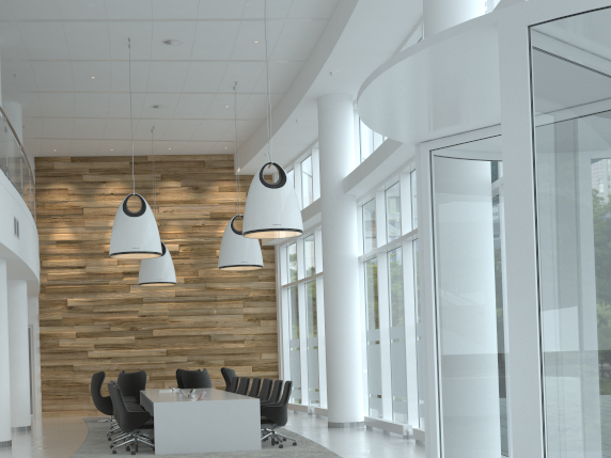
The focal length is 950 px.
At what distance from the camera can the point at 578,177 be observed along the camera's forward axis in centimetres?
520

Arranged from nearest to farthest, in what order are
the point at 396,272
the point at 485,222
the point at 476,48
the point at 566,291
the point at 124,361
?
the point at 566,291, the point at 476,48, the point at 485,222, the point at 396,272, the point at 124,361

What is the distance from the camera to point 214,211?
2480cm

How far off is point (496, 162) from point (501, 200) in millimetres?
312

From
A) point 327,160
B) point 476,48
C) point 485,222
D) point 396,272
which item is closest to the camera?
point 476,48

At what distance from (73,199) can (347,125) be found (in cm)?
926

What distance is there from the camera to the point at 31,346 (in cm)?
2366

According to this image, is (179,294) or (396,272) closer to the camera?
(396,272)

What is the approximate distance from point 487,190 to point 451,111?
881 millimetres

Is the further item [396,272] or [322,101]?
[322,101]

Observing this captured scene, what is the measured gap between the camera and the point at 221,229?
24.8 metres

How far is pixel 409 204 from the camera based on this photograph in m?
15.5

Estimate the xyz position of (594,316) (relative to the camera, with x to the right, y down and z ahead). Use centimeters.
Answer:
(150, 46, 507)

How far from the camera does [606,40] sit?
5219 mm

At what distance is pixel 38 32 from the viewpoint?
50.9 ft

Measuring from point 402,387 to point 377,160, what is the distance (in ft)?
12.5

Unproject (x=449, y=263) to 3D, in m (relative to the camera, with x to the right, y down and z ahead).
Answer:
(1.21, 0.30, 8.21)

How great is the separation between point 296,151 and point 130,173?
4770mm

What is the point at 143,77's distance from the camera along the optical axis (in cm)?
1820

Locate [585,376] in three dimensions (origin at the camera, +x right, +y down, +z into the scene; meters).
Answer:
(1.47, 0.78, 5.06)

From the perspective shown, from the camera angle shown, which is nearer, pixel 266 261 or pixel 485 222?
pixel 485 222

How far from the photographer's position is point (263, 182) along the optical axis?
44.6 feet

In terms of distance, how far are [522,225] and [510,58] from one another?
930mm
